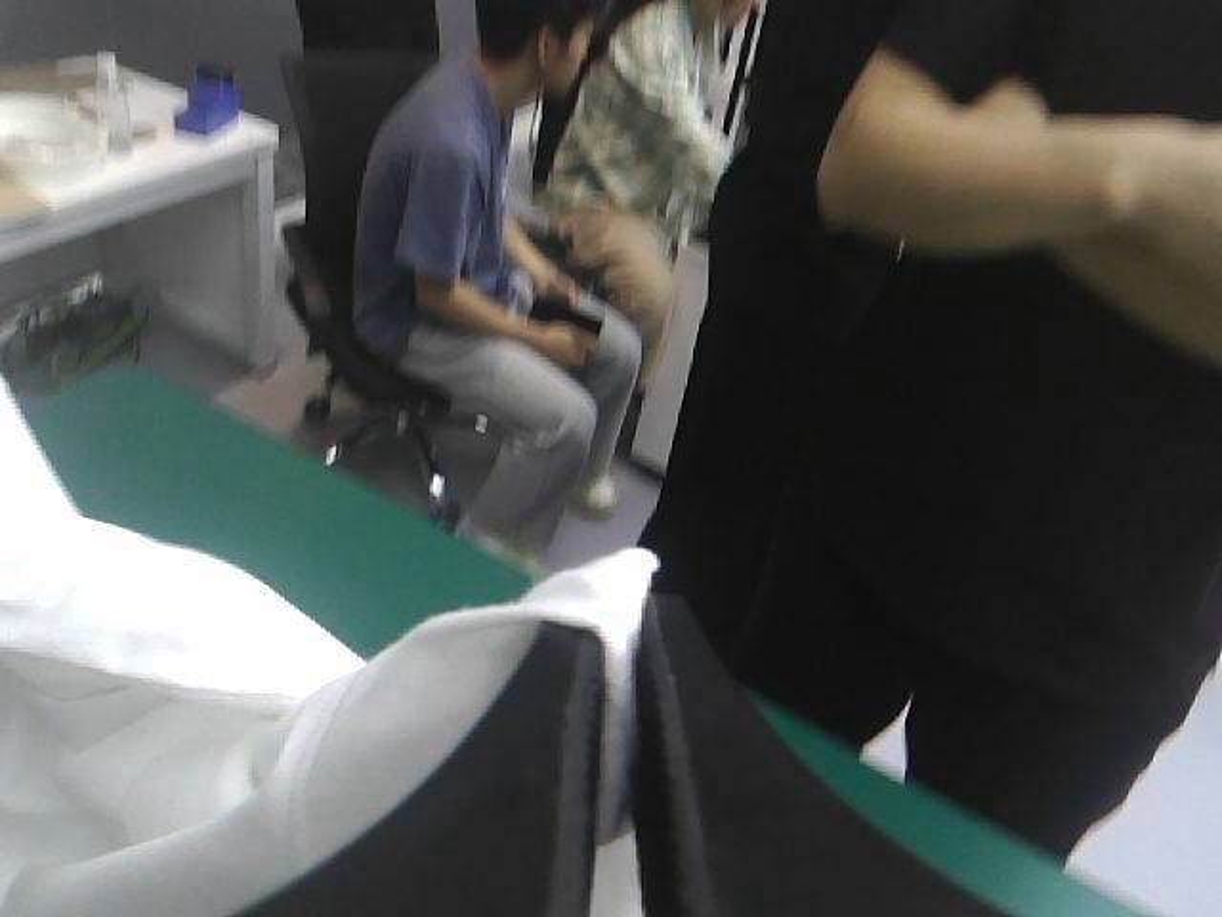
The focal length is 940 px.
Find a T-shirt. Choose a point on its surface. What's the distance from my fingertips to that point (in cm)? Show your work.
Where the fingertips would meet: pixel (619, 662), depth ≈ 12.2 cm
T-shirt: pixel (430, 218), depth ≈ 152.6 cm
Forward = object depth - fingertip depth = 152.6 - 12.2 = 140.4 cm
Right of the fingertips ≈ -29.0 cm
Down from the fingertips ≈ -34.8 cm
Total distance = sqrt(forward^2 + right^2 + down^2) = sqrt(140.4^2 + (-29.0)^2 + (-34.8)^2) = 147.5 cm
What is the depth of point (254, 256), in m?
2.266
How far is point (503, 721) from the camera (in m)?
0.087
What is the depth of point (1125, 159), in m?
0.513
